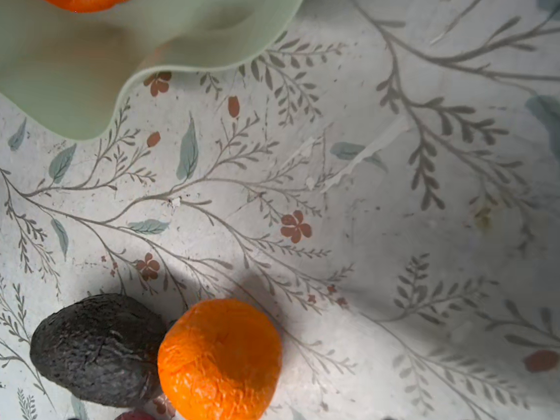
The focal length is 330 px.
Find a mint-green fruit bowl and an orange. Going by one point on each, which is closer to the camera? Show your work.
Mint-green fruit bowl: at (209, 11), depth ≈ 15.8 cm
Orange: at (219, 351), depth ≈ 13.1 cm
Depths: 13.1 < 15.8
Closer: orange
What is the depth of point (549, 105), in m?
0.12
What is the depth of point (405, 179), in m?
0.14
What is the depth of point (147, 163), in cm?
18.7
